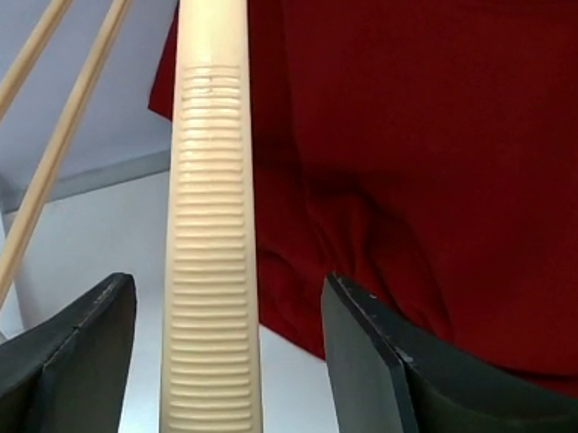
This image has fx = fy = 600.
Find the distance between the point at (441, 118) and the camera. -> around 34.8 centimeters
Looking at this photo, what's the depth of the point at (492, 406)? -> around 7.0 centimeters
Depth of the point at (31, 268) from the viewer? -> around 49.4 centimeters
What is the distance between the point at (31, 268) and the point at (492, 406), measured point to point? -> around 49.0 centimeters
